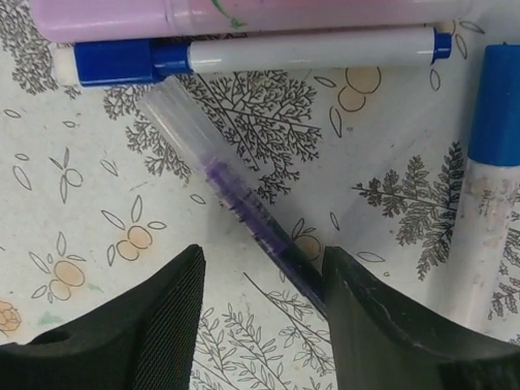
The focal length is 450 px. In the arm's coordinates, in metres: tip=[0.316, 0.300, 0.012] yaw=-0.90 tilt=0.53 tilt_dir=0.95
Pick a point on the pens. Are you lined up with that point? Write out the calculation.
Pens: at (300, 50)
Spot straight below the gripper: (264, 251)
Offset right in the image: about 0.011 m
Offset up in the image: about 0.064 m
Image right, in the arm's axes = (cos(yaw), sin(yaw)) = (cos(-0.90), sin(-0.90)) = (0.622, -0.783)
Image up, in the arm's axes = (-sin(yaw), cos(yaw)) = (0.783, 0.622)
Move = offset right * image right + offset up * image up = 0.011 * (0.622, -0.783) + 0.064 * (0.783, 0.622) = (0.057, 0.031) m
Goal = tip + move = (0.316, 0.300) + (0.057, 0.031) = (0.373, 0.331) m
Distance to move = sqrt(0.057^2 + 0.031^2) = 0.065 m
Lined up (within 0.02 m)? 0.065 >= 0.02, so no
